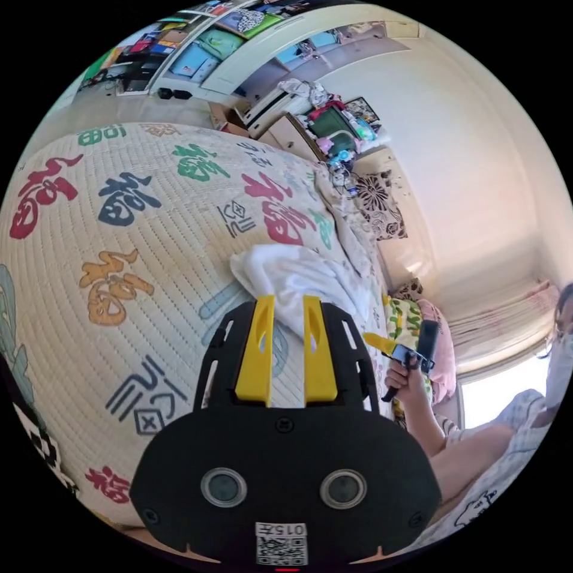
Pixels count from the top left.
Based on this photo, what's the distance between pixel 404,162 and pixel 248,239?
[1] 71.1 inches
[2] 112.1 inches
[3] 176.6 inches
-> 1
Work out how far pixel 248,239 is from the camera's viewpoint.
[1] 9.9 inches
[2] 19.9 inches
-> 1
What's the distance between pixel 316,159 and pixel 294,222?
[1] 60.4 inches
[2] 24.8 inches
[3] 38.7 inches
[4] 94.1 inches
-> 3
